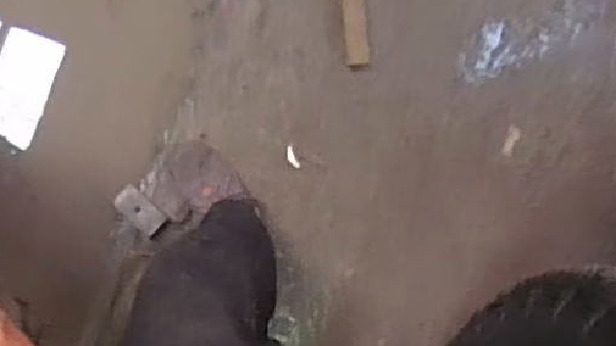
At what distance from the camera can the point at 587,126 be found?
1401 millimetres

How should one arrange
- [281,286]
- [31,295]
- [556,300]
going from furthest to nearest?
[281,286] > [31,295] > [556,300]

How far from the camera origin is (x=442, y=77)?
134.0cm

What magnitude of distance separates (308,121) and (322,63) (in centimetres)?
11.0

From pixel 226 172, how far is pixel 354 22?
0.365 metres

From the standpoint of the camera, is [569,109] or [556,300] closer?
[556,300]

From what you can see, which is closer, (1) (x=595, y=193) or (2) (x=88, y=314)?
(2) (x=88, y=314)

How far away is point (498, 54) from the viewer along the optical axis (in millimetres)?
1350

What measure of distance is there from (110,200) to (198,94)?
0.250 metres

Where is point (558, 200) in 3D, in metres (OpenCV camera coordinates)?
(0.460, 0.054, 1.372)

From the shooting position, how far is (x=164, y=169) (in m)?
1.208

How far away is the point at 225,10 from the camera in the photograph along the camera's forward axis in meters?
1.269

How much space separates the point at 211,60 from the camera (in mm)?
1263

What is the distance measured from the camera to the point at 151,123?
1.217 meters

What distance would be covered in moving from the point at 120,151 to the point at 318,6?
454 millimetres

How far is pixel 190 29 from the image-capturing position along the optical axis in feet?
4.119

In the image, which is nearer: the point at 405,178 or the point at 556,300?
the point at 556,300

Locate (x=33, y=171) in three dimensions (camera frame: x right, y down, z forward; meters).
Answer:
(-0.489, -0.004, 1.179)

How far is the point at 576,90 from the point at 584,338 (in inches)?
24.02

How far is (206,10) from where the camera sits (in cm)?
126.1

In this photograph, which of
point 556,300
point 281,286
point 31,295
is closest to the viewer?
point 556,300

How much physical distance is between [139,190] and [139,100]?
16.2 cm

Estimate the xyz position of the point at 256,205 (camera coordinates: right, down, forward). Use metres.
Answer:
(-0.096, 0.059, 1.253)
